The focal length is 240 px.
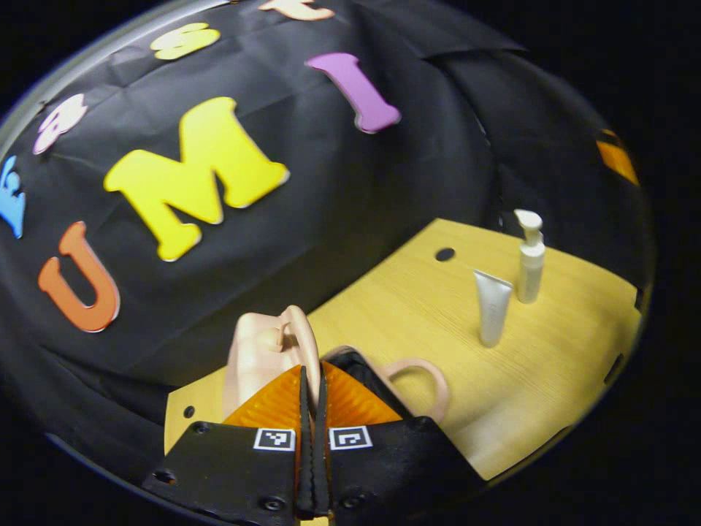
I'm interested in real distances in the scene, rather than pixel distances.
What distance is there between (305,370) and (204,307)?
1.535ft

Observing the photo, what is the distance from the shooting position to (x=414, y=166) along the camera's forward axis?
0.563m

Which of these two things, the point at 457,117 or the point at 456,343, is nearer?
the point at 456,343

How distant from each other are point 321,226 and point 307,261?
0.321 ft

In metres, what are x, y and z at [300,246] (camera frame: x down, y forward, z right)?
(-0.042, 0.509, -0.111)

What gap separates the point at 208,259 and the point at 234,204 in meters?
0.146

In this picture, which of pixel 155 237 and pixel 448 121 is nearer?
pixel 155 237

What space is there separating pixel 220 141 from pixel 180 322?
49.2 centimetres

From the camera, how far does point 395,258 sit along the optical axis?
60.0cm

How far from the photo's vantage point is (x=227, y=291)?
471mm

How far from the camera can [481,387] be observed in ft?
0.814

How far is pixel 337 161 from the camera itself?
1.563 feet

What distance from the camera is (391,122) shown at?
0.492 metres

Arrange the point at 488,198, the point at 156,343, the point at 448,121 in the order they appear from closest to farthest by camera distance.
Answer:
the point at 156,343, the point at 448,121, the point at 488,198

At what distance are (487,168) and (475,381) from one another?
0.737 m

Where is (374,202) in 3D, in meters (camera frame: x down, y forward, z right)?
(-0.168, 0.554, 0.064)

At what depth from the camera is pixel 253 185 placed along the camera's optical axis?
42.2cm

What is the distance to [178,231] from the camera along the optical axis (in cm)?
38.4

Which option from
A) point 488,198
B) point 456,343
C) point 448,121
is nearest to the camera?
point 456,343

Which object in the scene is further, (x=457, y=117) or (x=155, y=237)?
(x=457, y=117)

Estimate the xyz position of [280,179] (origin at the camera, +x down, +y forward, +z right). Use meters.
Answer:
(-0.200, 0.439, -0.142)

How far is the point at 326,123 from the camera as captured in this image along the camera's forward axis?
433 mm
